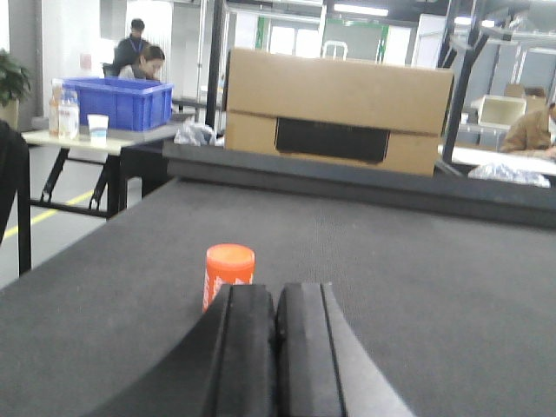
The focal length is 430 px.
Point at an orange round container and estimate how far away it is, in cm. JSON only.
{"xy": [230, 261], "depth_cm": 39.5}
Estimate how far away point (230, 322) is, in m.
0.09
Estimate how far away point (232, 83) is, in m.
0.92
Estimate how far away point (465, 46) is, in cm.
157.4
